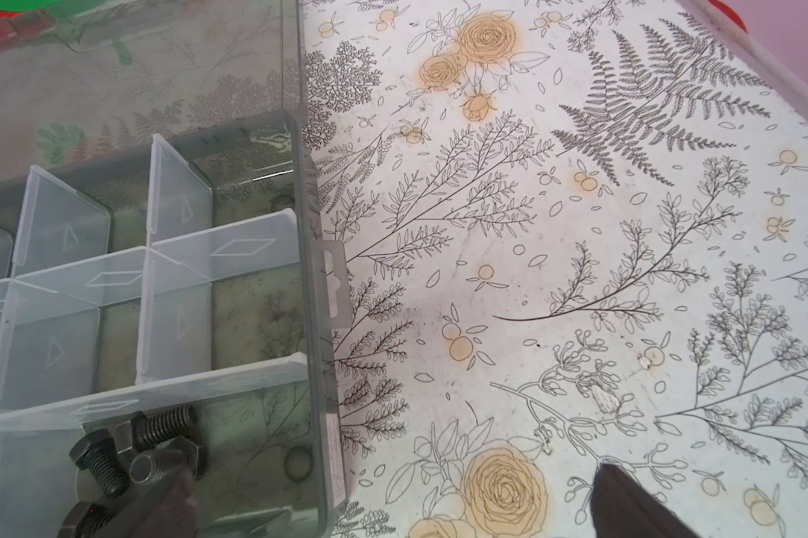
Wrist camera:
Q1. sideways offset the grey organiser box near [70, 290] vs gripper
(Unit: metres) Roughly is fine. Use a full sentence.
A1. The lateral offset of the grey organiser box near [70, 290] from the gripper fingertips is 0.18 metres left.

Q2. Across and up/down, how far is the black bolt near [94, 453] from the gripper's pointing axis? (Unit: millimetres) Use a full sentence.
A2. In the end effector's frame, pointing the fingers straight at the black bolt near [94, 453] calls for a shift of 152 millimetres left and 83 millimetres down.

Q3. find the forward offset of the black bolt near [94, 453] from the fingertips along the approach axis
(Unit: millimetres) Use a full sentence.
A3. The approach depth from the fingertips to the black bolt near [94, 453] is about 78 millimetres.

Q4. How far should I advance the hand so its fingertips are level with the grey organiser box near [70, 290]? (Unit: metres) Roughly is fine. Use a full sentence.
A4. The forward offset of the grey organiser box near [70, 290] from the gripper's fingertips along the approach axis is 0.13 metres.

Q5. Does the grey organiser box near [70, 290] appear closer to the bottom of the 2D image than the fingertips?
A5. No.

